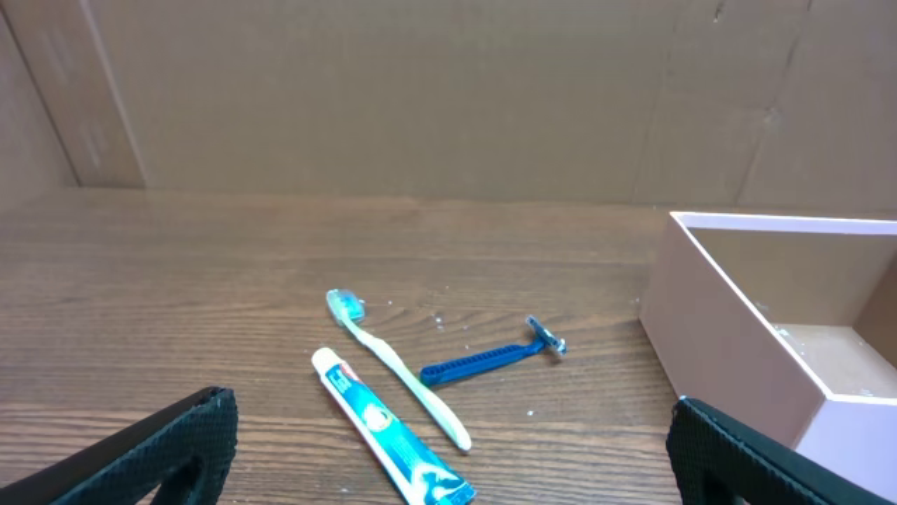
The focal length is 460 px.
Q: Report fingertip-to-toothbrush at x=344, y=303 range. (in cm) Number only.
A: 30.4
Q: What forward distance along the gripper's axis separates the fingertips from the blue razor at x=453, y=371, in cm? Number only.
A: 18.4
Q: Measure the sideways offset of the blue razor at x=453, y=371 from the jaws. (in cm) Number only. Count right as positive.
A: 0.2
